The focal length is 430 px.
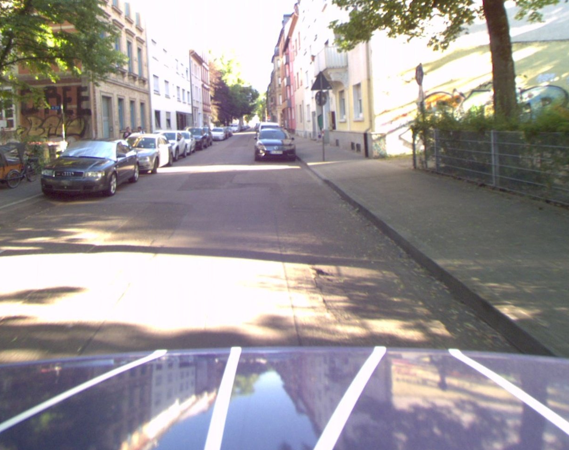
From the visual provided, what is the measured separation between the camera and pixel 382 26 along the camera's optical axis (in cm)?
1039

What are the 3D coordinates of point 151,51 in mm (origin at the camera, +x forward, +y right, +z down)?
(28592, -9822, -12508)

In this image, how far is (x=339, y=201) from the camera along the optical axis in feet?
32.5

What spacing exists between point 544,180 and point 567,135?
2.56 feet

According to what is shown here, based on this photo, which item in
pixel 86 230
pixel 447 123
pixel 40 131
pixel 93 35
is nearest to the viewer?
pixel 86 230

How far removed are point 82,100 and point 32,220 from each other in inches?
476

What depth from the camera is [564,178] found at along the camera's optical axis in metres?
6.52

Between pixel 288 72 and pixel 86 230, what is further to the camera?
pixel 288 72

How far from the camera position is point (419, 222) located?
711 centimetres

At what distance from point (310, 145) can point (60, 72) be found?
52.5 ft

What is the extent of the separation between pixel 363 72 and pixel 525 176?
10.5 meters

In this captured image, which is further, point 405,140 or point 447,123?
point 405,140

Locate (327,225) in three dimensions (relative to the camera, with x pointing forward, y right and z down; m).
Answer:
(7.66, 0.70, -0.04)

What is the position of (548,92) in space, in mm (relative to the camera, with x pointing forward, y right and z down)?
(15709, 9315, -4763)

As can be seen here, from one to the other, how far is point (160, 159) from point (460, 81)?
11418mm

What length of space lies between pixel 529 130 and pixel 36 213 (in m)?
9.94

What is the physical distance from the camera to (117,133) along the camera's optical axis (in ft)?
71.2

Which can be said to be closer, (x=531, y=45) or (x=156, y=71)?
(x=531, y=45)

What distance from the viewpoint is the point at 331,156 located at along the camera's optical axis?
18.5m

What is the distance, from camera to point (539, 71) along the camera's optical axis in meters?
15.5

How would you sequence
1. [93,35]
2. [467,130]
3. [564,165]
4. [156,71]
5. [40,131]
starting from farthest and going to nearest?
[156,71] > [40,131] > [93,35] > [467,130] > [564,165]

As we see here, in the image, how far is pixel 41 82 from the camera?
18.0 meters

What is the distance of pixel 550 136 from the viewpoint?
660cm
